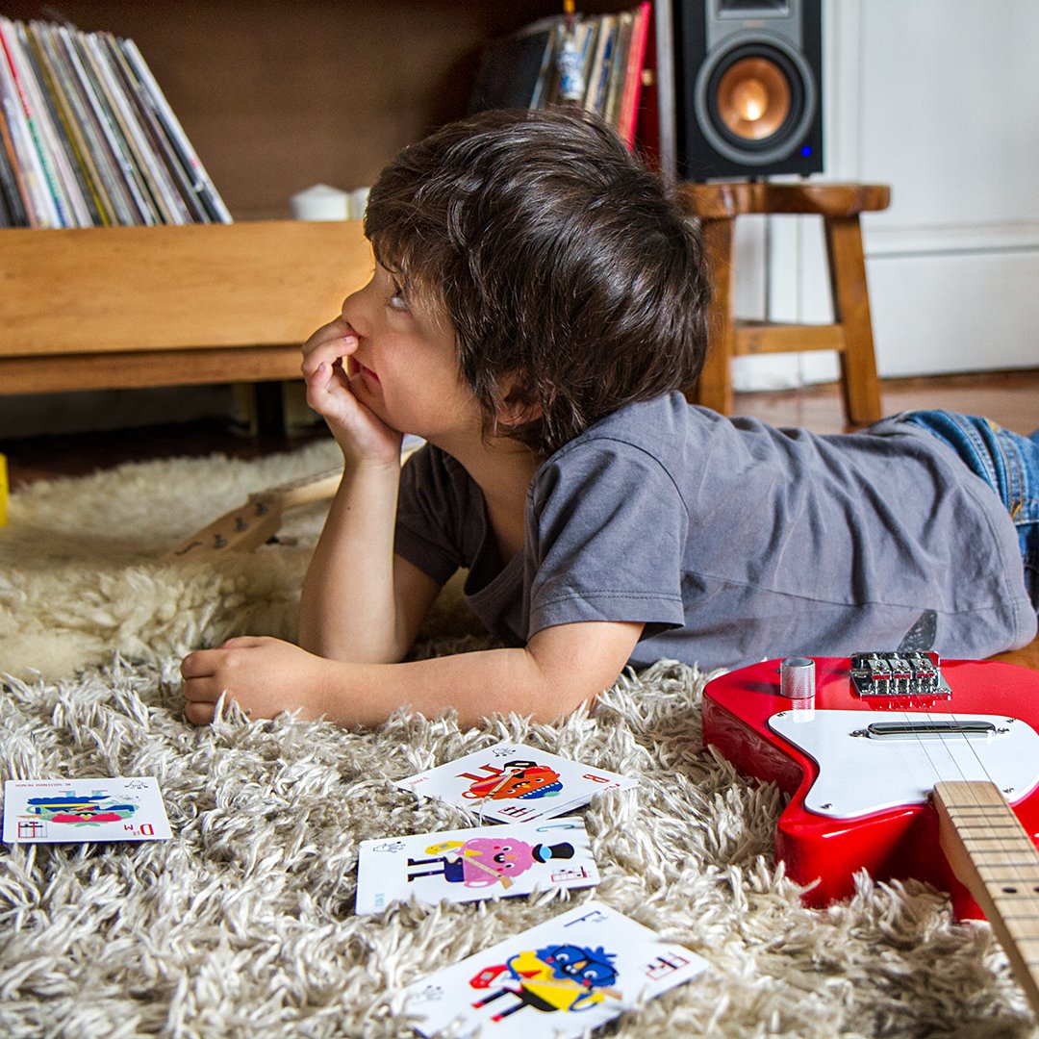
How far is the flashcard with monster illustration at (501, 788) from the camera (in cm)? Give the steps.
Edges: (396, 785), (634, 782)
True size ≈ 15.8 cm
Size in the image = √((634 - 396)² + (785 - 782)²) = 238 px
Focal length ≈ 1170 px
Depth = focal length × true size / size in the image = 1170 × 15.8 / 238 = 77.7 cm
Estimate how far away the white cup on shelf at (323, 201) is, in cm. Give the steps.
Edges: (290, 202), (350, 202)
True size ≈ 10.5 cm
Size in the image = 350 - 290 = 60 px
Depth = focal length × true size / size in the image = 1170 × 10.5 / 60 = 204.8 cm
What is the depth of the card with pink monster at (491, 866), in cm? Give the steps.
Edges: (357, 879), (592, 851)
True size ≈ 13.7 cm
Size in the image = √((592 - 357)² + (879 - 851)²) = 237 px
Depth = focal length × true size / size in the image = 1170 × 13.7 / 237 = 67.6 cm
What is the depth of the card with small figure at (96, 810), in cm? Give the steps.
Edges: (3, 812), (165, 808)
True size ≈ 10.4 cm
Size in the image = √((165 - 3)² + (812 - 808)²) = 162 px
Depth = focal length × true size / size in the image = 1170 × 10.4 / 162 = 75.1 cm
